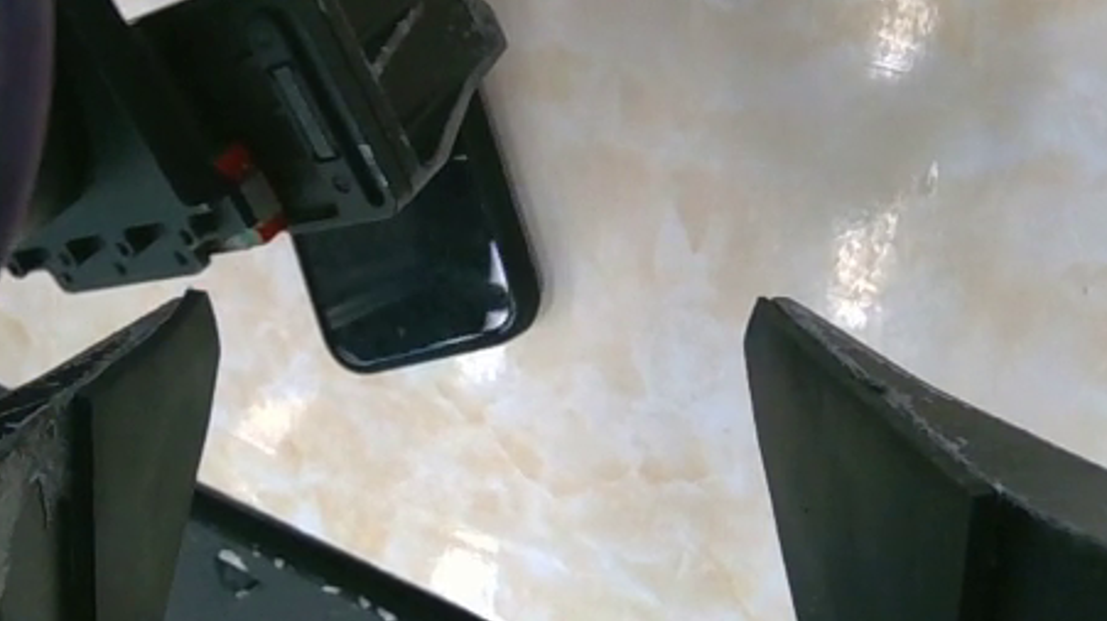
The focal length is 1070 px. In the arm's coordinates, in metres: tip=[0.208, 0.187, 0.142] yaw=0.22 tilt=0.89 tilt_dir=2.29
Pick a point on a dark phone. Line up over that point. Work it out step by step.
Dark phone: at (425, 288)
Where the gripper would land: (761, 203)
Error right in the picture ≈ -0.094 m
Error up in the picture ≈ -0.029 m
Picture right, in the arm's axes = (cos(yaw), sin(yaw)) = (cos(0.22), sin(0.22)) = (0.976, 0.218)
Picture up, in the arm's axes = (-sin(yaw), cos(yaw)) = (-0.218, 0.976)
Move = error right * picture right + error up * picture up = -0.094 * (0.976, 0.218) + (-0.029) * (-0.218, 0.976) = (-0.085, -0.049) m
New position = tip + move = (0.208, 0.187) + (-0.085, -0.049) = (0.123, 0.138) m
Distance to move = sqrt((-0.085)^2 + (-0.049)^2) = 0.098 m
Lined up before moving (within 0.02 m)? 0.098 >= 0.02, so no
